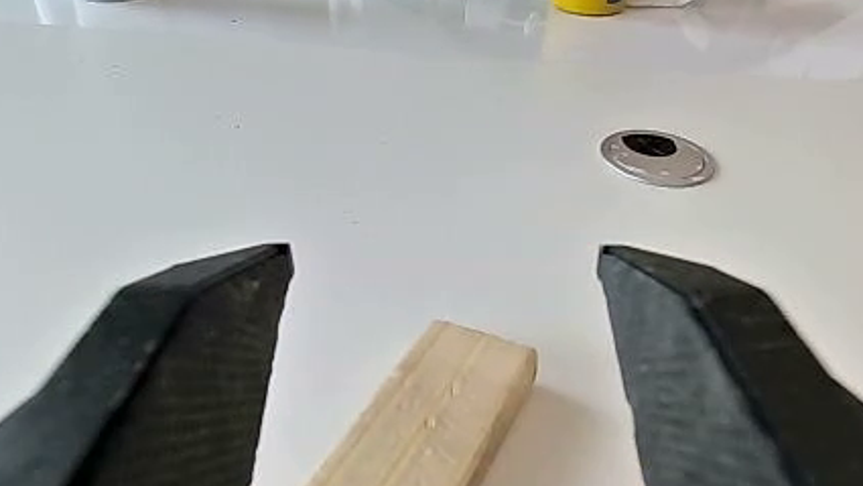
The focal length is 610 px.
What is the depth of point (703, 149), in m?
0.341
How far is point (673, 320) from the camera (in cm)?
7.4
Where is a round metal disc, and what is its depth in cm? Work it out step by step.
Location: (656, 157)
Edge pixels: (602, 144), (714, 172)
Apparent span = sqrt((714 - 602)^2 + (172 - 144)^2) = 115 px
True span ≈ 5.8 cm
Depth = focal length * true span / apparent span = 610 * 5.8 / 115 = 30.8 cm
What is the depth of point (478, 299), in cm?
23.2
